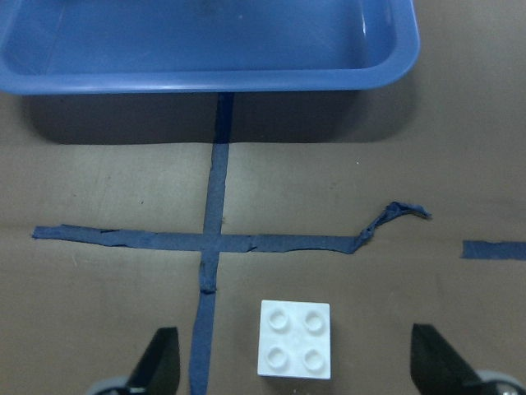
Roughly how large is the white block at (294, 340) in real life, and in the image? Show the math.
Real size ~ 3.1 cm
Edge pixels: (293, 376), (297, 302)
Apparent size = sqrt((297 - 293)**2 + (376 - 302)**2) = 74 px
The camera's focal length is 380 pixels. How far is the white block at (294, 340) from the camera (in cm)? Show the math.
Depth = focal length * real size / apparent size = 380 * 3.1 / 74 = 15.9 cm
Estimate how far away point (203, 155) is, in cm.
23.1
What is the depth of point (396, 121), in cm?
23.5
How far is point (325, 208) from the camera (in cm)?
21.5
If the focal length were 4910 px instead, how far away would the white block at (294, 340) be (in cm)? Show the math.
Depth = focal length * real size / apparent size = 4910 * 3.1 / 74 = 205.7 cm
